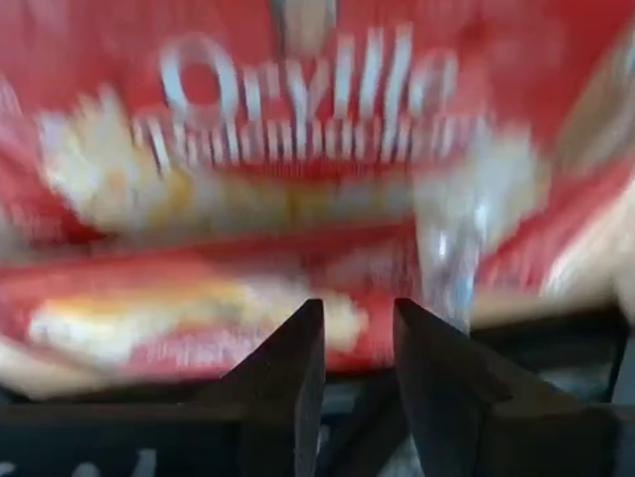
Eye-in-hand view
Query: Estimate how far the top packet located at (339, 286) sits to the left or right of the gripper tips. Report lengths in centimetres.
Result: left by 0.6 cm
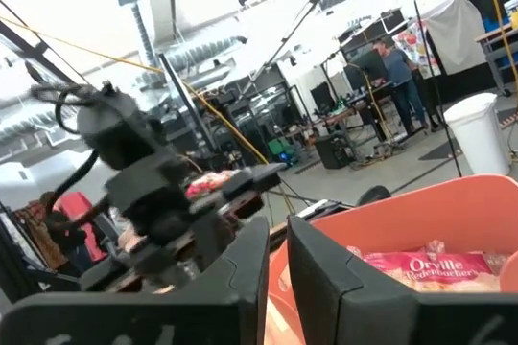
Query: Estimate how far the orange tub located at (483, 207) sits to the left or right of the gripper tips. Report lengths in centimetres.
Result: right by 25.9 cm
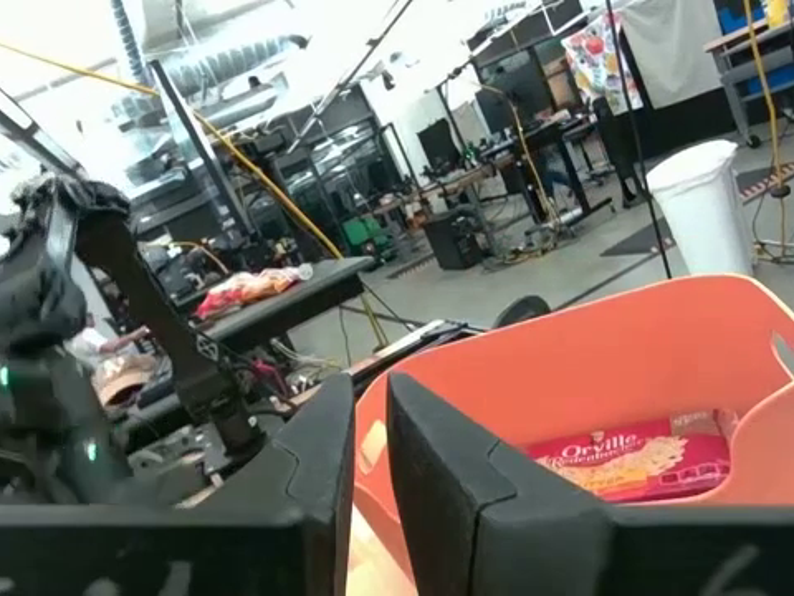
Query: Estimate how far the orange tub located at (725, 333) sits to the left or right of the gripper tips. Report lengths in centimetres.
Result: right by 25.5 cm
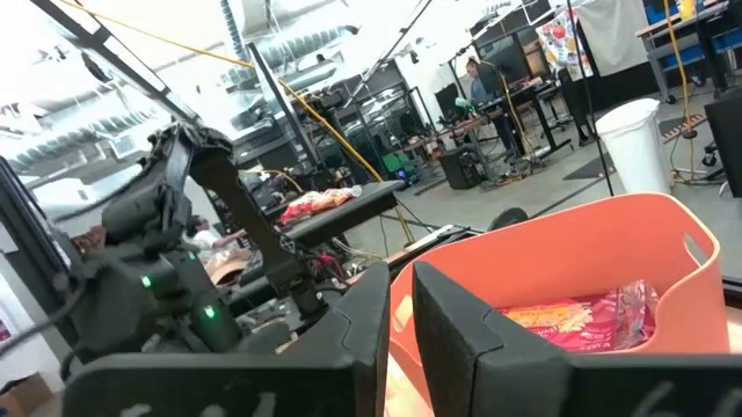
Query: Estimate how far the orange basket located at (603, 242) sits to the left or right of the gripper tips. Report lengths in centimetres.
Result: right by 23.3 cm
